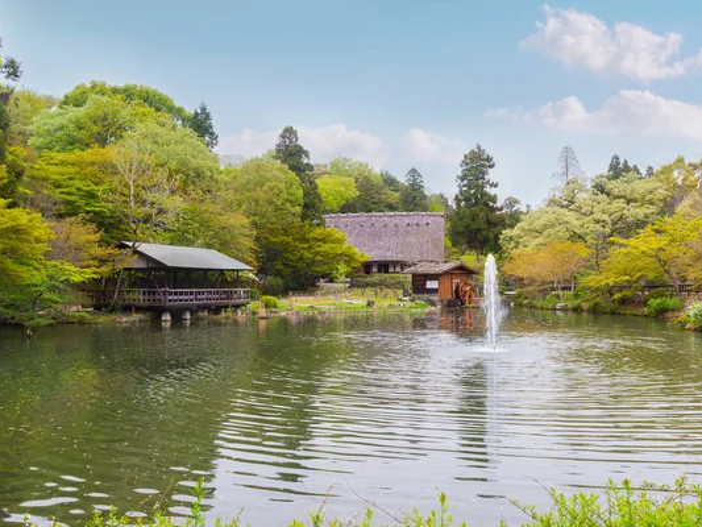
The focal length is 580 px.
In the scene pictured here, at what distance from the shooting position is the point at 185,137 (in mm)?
36574

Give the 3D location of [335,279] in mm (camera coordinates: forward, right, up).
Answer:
(45658, -1248, -1300)

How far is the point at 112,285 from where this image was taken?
2959 cm

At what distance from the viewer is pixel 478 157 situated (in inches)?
2117

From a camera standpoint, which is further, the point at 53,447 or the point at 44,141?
the point at 44,141

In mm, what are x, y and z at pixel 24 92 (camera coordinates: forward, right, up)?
(48905, -27571, 14394)

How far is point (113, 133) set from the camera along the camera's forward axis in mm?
36391

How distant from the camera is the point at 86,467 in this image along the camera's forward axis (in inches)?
243

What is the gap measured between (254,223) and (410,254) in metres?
15.1

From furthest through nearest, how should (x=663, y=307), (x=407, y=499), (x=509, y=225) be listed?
(x=509, y=225), (x=663, y=307), (x=407, y=499)

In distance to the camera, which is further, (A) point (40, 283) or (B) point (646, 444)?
(A) point (40, 283)

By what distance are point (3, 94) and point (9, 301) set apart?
53.3 ft

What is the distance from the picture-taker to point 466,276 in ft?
150

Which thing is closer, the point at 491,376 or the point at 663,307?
the point at 491,376

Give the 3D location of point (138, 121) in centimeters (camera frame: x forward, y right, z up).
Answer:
(3786, -1386, 925)

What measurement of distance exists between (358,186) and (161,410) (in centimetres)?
6102

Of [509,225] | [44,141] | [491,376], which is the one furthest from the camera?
[509,225]

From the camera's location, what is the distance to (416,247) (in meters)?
51.5

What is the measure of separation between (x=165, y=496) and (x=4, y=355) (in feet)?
38.8

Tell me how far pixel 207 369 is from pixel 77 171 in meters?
21.3

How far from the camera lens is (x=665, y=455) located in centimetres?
650

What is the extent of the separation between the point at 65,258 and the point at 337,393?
1797 cm

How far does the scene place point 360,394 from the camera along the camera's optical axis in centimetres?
1003
